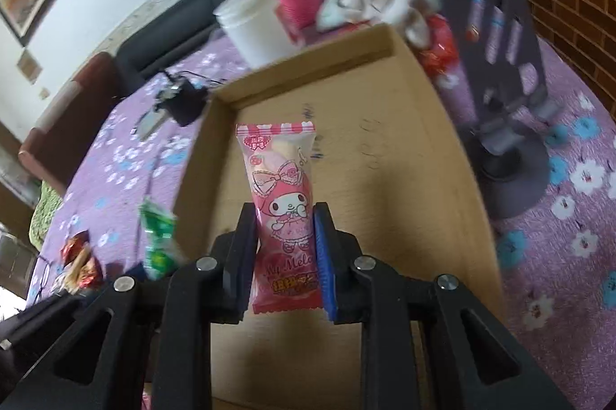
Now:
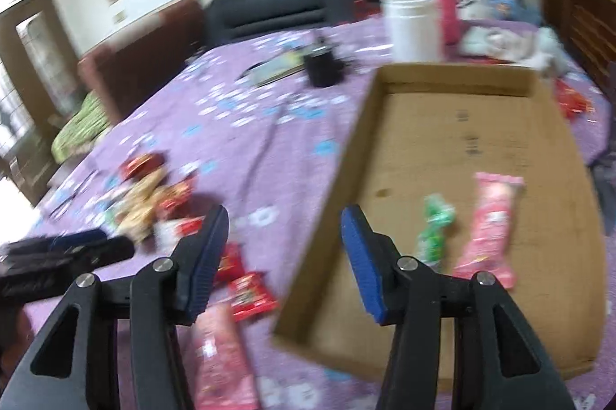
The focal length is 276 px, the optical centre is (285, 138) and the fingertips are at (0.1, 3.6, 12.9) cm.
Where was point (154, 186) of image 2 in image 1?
[80, 266]
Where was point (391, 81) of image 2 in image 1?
[234, 99]
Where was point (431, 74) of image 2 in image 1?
[271, 76]
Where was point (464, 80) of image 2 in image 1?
[310, 67]
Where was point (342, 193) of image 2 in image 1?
[185, 245]
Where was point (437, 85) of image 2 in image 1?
[284, 83]
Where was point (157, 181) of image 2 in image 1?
[82, 260]
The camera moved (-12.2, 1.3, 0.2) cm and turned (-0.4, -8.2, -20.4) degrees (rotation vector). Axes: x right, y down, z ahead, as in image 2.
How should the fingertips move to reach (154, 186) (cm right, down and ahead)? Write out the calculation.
Same point in image 1: (80, 266)
Lens distortion: too large to triangulate
Depth ~ 30.9 cm
Right of the camera ~ -16.1 cm
Down from the camera ~ 5.9 cm
Offset = (right, down, depth) - fingertips = (-16.1, 5.9, 30.9) - (0.1, 3.6, 12.9) = (-16.2, 2.3, 18.0) cm
Between the fingers? no
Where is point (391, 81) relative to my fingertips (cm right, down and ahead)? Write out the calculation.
Same point in image 1: (234, 99)
Lens distortion: too large to triangulate
Depth ~ 31.2 cm
Right of the camera ~ 12.8 cm
Down from the camera ~ -6.9 cm
Offset = (right, down, depth) - fingertips = (12.8, -6.9, 31.2) - (0.1, 3.6, 12.9) = (12.7, -10.5, 18.3) cm
Between the fingers? no
